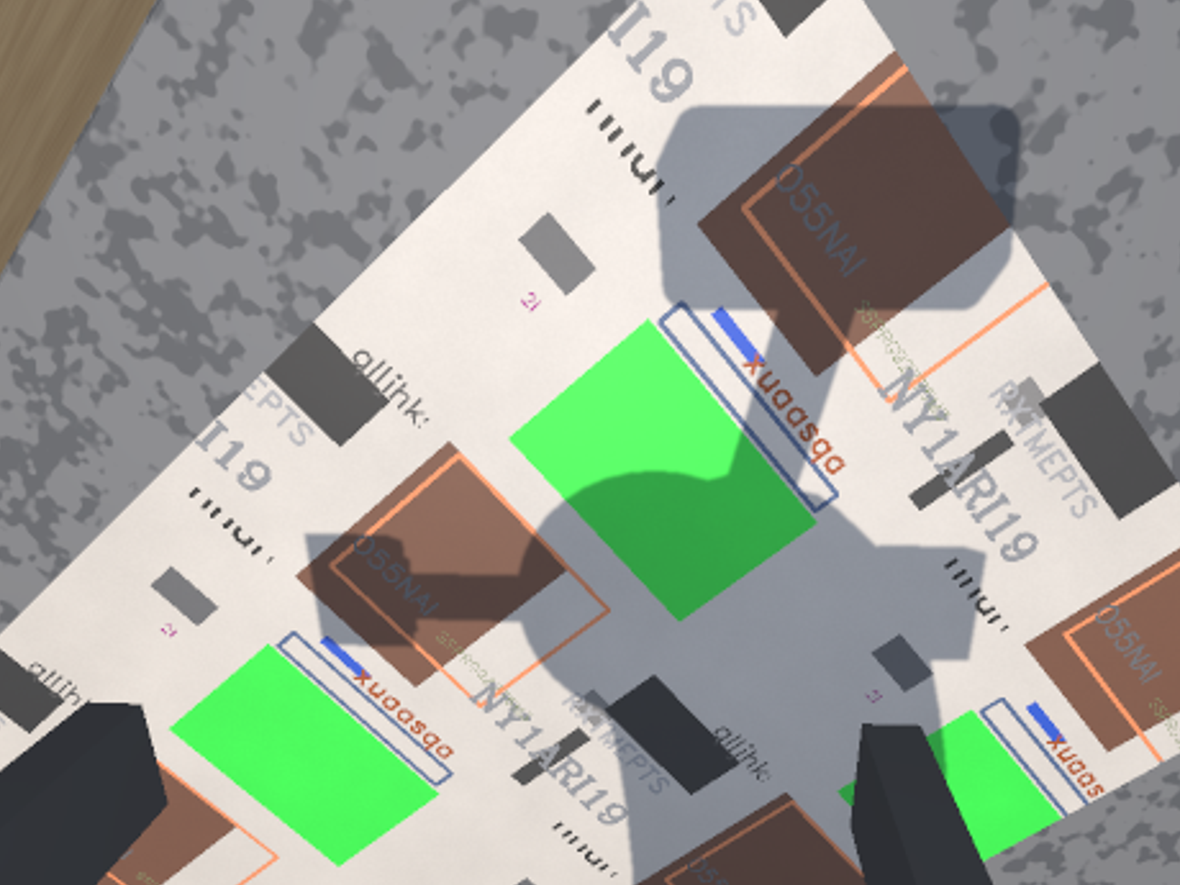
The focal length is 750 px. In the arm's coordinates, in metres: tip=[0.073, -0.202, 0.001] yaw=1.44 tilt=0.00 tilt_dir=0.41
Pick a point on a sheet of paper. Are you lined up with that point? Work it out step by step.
Sheet of paper: at (627, 565)
Where the gripper would land: (567, 571)
Offset right in the picture ~ 0.014 m
Offset up in the picture ~ 0.002 m
Picture right, in the arm's axes = (cos(yaw), sin(yaw)) = (cos(1.44), sin(1.44)) = (0.130, 0.991)
Picture up, in the arm's axes = (-sin(yaw), cos(yaw)) = (-0.991, 0.130)
Move = offset right * picture right + offset up * picture up = 0.014 * (0.130, 0.991) + 0.002 * (-0.991, 0.130) = (0.000, 0.014) m
Target = tip + move = (0.073, -0.202) + (0.000, 0.014) = (0.073, -0.188) m
Distance to move = sqrt(0.000**2 + 0.014**2) = 0.014 m
Lined up (within 0.02 m)? 0.014 < 0.02, so yes
